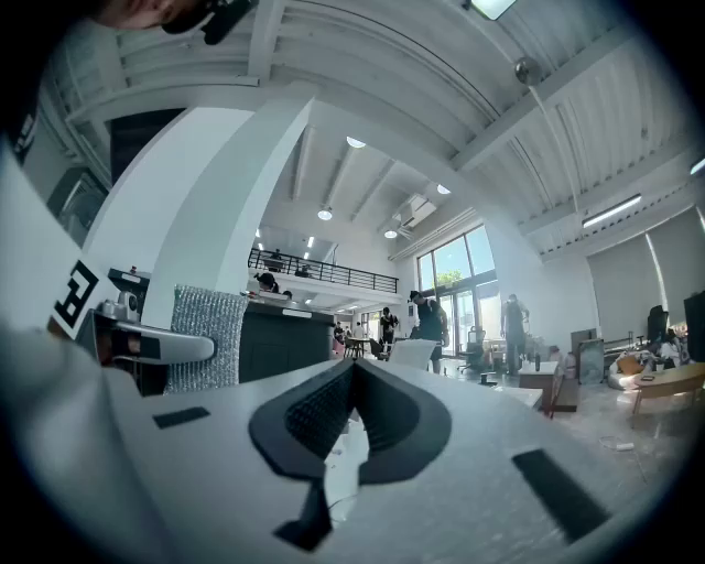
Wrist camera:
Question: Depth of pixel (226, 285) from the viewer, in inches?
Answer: approximately 16.7 in

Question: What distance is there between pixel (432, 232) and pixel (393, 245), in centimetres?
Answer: approximately 223.6 cm

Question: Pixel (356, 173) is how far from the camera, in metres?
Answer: approximately 4.798 m

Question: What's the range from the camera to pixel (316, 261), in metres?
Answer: approximately 6.355 m

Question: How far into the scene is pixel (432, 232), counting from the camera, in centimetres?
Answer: approximately 539.3 cm

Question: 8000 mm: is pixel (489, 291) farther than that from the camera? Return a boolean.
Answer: false

